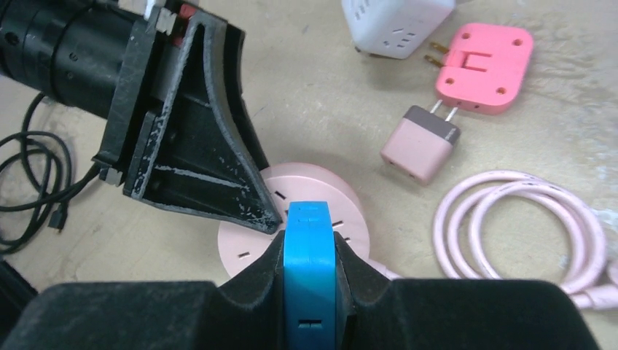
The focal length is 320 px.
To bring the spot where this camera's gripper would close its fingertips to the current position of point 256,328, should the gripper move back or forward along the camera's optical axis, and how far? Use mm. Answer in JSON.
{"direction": "back", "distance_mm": 83}

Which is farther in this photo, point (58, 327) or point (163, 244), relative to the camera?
point (163, 244)

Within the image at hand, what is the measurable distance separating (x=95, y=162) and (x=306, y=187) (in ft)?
0.362

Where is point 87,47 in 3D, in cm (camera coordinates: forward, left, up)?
(14.9, 10.9, 6.3)

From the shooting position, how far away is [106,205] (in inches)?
13.48

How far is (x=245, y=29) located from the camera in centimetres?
34.0

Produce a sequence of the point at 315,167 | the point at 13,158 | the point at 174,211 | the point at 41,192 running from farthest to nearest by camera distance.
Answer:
the point at 13,158 > the point at 41,192 > the point at 315,167 > the point at 174,211

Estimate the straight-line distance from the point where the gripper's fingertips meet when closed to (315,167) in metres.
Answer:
0.068

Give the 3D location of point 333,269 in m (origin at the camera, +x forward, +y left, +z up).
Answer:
(0.097, -0.006, -0.027)

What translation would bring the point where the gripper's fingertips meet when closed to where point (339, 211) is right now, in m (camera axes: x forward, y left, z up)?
(0.051, -0.017, 0.006)

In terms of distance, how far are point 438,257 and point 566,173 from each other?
0.337 ft

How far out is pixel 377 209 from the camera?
247 millimetres

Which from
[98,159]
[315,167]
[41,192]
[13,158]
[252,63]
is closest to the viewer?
[98,159]

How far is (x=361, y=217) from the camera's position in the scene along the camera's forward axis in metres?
0.202

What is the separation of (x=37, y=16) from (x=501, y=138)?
0.282m

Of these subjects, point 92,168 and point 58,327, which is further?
point 92,168

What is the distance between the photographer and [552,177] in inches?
8.41

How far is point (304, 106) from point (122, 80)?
168 millimetres

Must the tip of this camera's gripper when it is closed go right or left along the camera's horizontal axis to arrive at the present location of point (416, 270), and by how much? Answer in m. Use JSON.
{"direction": "right", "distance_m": 0.075}

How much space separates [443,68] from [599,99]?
0.105 metres

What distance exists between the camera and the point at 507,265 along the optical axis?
21.0cm

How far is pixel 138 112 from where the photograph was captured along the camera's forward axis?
152mm

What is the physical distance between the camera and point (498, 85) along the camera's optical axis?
224 millimetres

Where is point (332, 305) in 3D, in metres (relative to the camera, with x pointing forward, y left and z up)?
(0.097, -0.005, -0.038)

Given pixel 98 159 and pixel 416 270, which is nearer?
pixel 98 159

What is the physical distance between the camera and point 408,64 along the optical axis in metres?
0.268

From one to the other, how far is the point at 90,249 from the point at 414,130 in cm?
34.7
